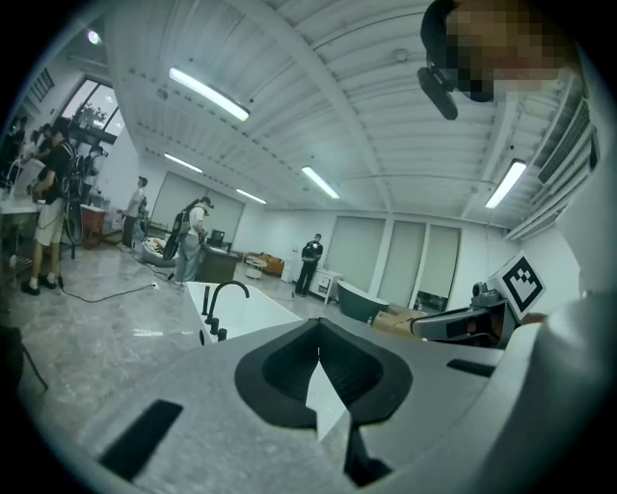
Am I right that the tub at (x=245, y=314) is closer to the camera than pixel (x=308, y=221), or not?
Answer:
yes
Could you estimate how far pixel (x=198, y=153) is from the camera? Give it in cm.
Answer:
approximately 293.5 cm
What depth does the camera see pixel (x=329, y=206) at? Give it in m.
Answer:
approximately 4.367 m
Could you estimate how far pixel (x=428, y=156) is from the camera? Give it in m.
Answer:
approximately 1.594 m
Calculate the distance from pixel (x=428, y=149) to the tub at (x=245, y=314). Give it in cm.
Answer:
approximately 313.1 cm
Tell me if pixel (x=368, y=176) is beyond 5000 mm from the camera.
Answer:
no
